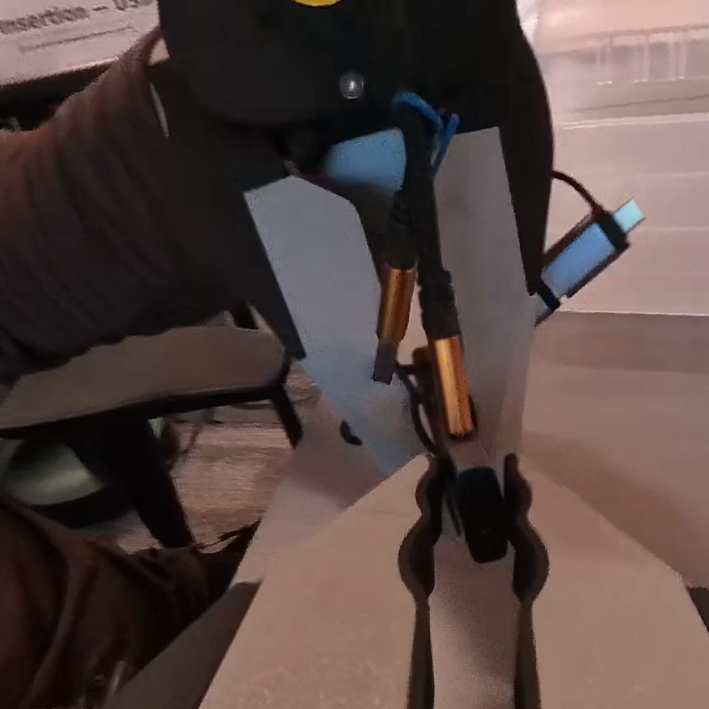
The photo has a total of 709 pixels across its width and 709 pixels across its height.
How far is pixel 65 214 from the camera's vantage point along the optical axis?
36.5 cm

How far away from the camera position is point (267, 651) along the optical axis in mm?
80

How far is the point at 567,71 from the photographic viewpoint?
49.0cm

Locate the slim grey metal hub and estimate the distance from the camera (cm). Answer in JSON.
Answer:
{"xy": [482, 516], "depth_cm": 12.5}

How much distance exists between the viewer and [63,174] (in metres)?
0.36

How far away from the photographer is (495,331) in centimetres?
16.9

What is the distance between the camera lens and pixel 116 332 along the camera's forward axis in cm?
41.1
